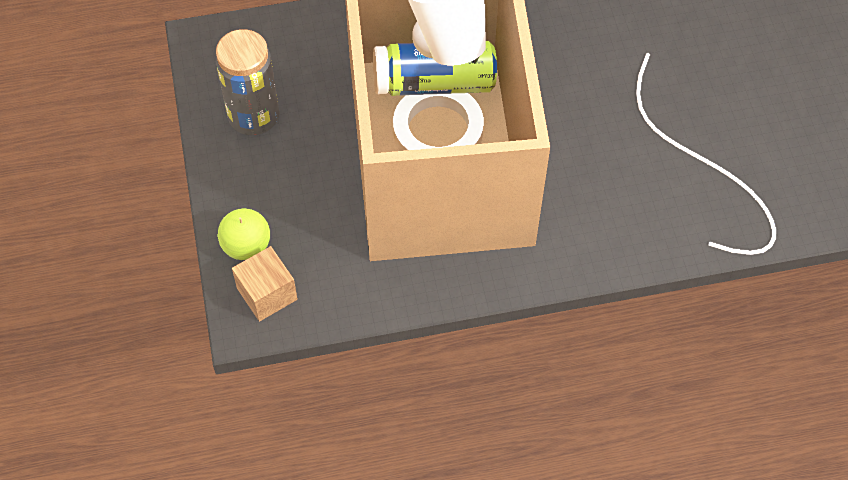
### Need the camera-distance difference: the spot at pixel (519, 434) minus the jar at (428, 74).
about 0.82m

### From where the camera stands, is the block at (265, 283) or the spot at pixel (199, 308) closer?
the block at (265, 283)

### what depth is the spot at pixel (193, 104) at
about 1.78m

